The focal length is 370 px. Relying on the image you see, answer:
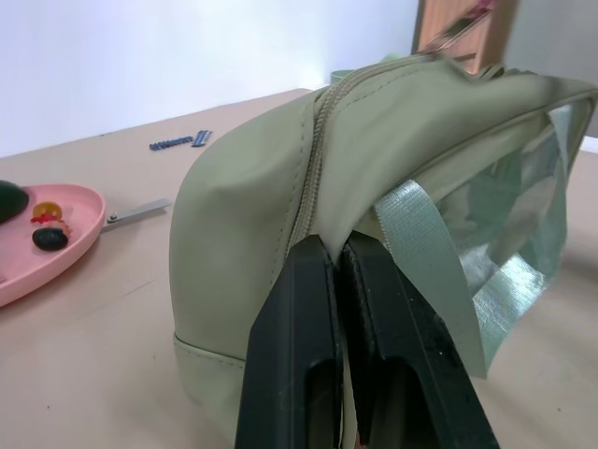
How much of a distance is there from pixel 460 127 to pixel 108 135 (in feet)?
2.014

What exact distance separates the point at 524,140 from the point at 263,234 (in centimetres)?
12.8

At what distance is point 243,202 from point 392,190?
0.148ft

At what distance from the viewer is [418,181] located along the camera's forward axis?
0.115 metres

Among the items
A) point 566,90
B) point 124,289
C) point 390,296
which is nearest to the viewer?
point 390,296

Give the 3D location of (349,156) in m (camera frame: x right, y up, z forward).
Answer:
(0.014, 0.019, 0.104)

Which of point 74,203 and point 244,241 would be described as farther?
point 74,203

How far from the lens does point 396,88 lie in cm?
12.0

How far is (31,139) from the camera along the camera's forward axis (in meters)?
0.534

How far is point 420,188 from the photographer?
0.359ft

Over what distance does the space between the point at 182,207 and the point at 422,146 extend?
81mm

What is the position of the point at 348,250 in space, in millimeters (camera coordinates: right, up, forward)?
(11, -6, 83)

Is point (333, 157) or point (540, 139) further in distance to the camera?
point (540, 139)

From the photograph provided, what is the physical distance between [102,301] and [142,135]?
40.3 cm

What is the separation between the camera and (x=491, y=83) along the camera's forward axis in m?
0.145

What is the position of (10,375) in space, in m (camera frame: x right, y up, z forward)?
(-0.173, -0.090, 0.216)

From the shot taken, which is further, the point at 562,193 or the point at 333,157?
the point at 562,193

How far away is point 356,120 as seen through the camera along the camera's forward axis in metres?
0.111

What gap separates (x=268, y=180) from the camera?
0.110 m

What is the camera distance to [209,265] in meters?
0.126

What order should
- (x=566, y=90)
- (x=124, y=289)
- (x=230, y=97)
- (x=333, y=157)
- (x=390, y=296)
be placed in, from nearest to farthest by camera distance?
(x=390, y=296) < (x=333, y=157) < (x=566, y=90) < (x=124, y=289) < (x=230, y=97)

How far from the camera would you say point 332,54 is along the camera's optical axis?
36.30 inches

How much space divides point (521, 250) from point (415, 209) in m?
0.132
